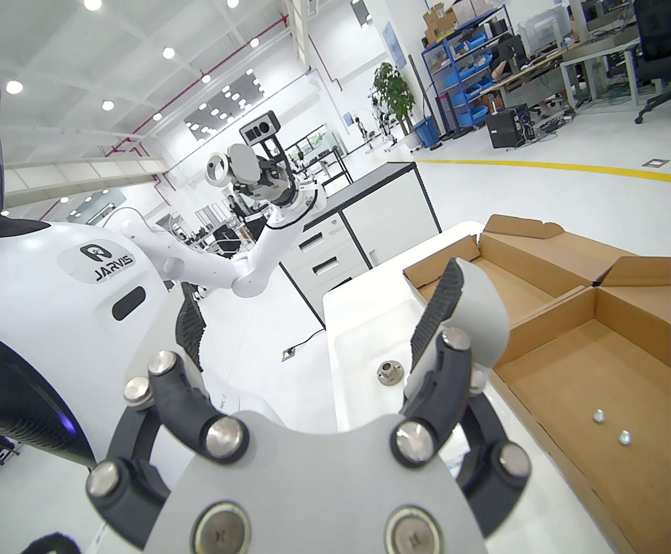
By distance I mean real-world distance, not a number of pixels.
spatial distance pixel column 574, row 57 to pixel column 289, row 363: 437 cm
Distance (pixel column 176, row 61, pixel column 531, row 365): 650 cm
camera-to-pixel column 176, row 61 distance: 450 cm
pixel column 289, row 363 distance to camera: 187 cm
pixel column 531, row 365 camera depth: 39 cm
